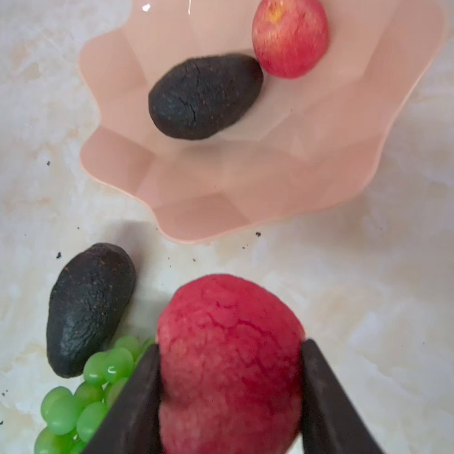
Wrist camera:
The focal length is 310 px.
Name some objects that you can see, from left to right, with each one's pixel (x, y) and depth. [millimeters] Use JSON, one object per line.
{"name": "black avocado", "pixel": [90, 296], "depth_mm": 216}
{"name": "black avocado", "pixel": [198, 98], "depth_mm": 215}

